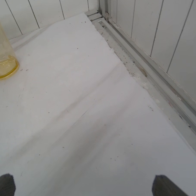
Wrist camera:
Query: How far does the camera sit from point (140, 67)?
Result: 28.4cm
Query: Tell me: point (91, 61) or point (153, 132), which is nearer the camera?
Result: Point (153, 132)
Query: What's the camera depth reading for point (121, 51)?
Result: 30.3cm
